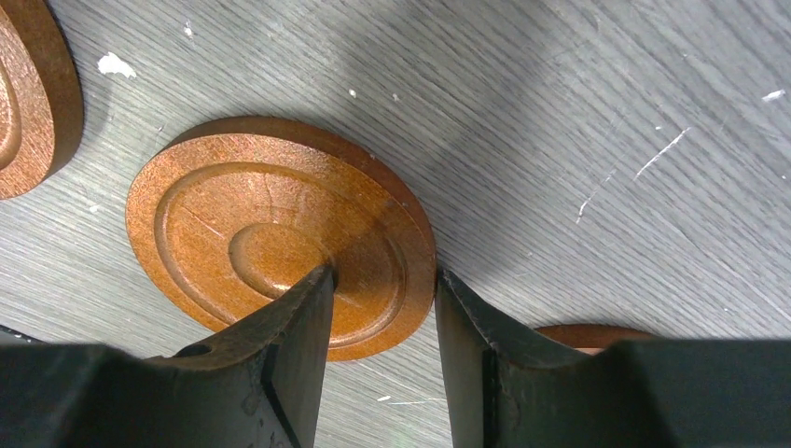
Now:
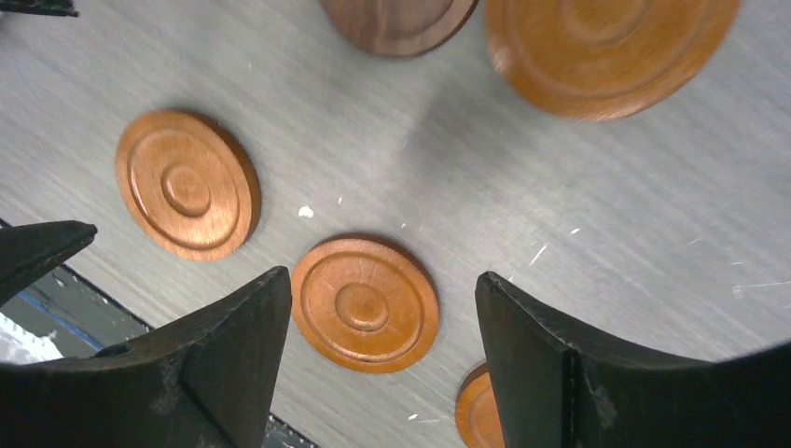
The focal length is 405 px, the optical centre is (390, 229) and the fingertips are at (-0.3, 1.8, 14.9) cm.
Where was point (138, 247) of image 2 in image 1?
out of view
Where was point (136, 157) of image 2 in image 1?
out of view
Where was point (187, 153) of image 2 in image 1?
out of view
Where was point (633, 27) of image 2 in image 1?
out of view
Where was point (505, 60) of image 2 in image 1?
out of view
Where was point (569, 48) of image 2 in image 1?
out of view
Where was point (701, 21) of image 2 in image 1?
out of view
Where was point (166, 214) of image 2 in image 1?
out of view
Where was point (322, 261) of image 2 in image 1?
[184, 183]
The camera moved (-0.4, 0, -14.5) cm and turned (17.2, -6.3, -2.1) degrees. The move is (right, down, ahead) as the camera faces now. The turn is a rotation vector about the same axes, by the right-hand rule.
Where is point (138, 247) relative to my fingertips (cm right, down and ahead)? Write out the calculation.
Same point in image 1: out of view, so can't triangulate
Depth by eye: about 32.6 cm
Right of the camera: about -20.5 cm
Down from the camera: about 1.5 cm
From the fingertips = (right, down, depth) - fingertips = (-20.5, 1.5, 32.6) - (-0.3, 1.8, 14.9) = (-20.2, -0.3, 17.7) cm
Would the fingertips close on that exact spot? no
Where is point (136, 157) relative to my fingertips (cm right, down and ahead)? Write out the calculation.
Same point in image 1: out of view, so can't triangulate
Depth by eye: about 27.7 cm
Right of the camera: about -17.6 cm
Down from the camera: about -5.0 cm
From the fingertips = (right, down, depth) - fingertips = (-17.6, -5.0, 27.7) - (-0.3, 1.8, 14.9) = (-17.3, -6.8, 12.8) cm
Would the fingertips close on that exact spot? no
